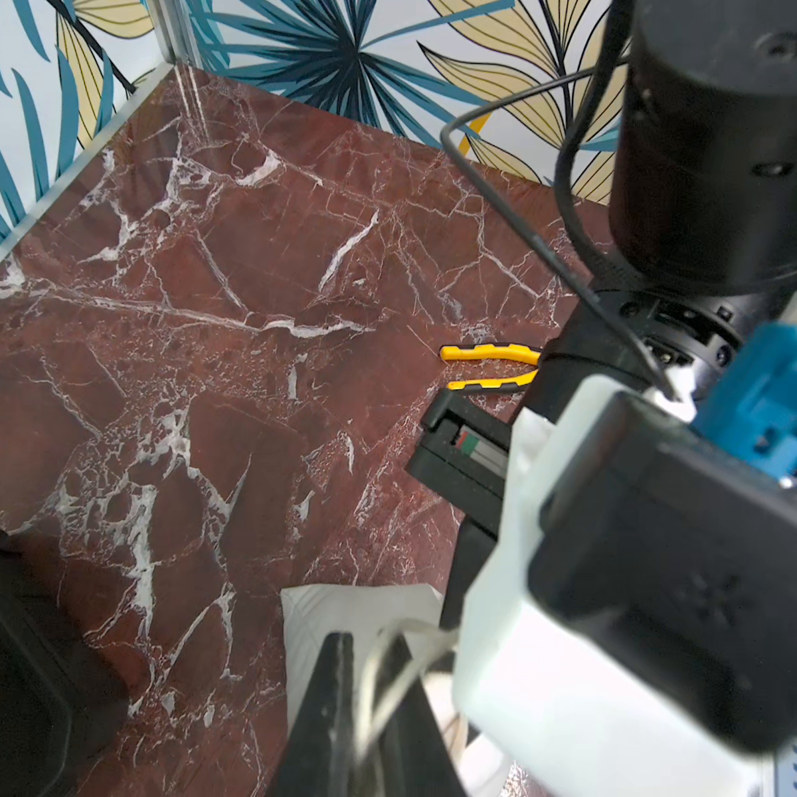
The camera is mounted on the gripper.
left or right from the jaws to the pliers near (x=515, y=353) = right
the pliers near (x=515, y=353) forward offset from the jaw tips along the gripper's pointing direction (inches) = 14.0
